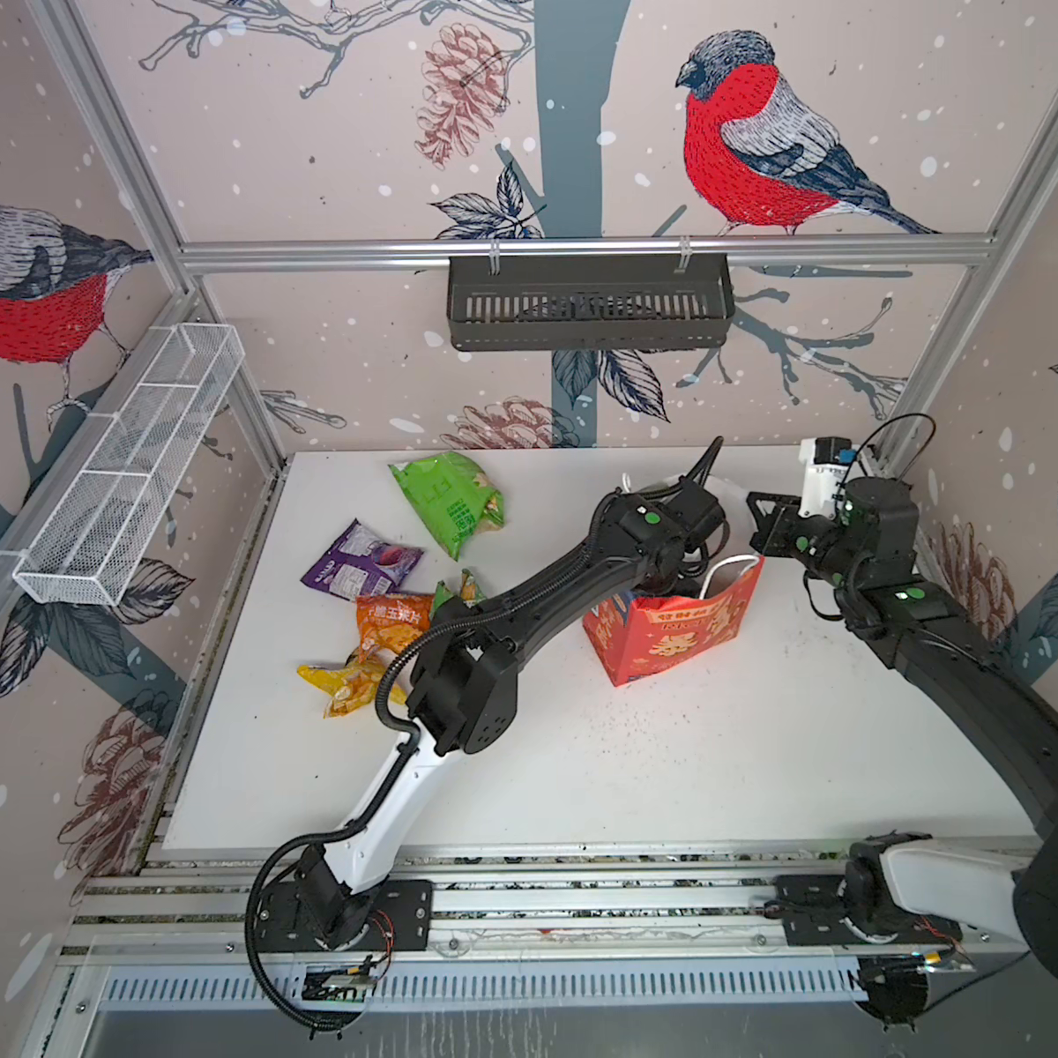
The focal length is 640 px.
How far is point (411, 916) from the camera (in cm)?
73.9
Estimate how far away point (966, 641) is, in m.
0.54
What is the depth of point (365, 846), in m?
0.62
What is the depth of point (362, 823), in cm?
61.8
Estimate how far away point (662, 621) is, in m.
0.75
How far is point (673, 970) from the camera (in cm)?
71.4
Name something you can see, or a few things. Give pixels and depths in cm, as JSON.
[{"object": "bright green chips bag", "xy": [459, 500], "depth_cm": 106.4}, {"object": "purple snack packet", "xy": [357, 565], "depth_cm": 102.0}]
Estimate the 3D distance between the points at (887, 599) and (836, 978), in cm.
45.3
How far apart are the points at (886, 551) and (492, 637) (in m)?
0.38
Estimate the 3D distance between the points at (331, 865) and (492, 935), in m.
0.22
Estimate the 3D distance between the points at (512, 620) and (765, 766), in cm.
49.6
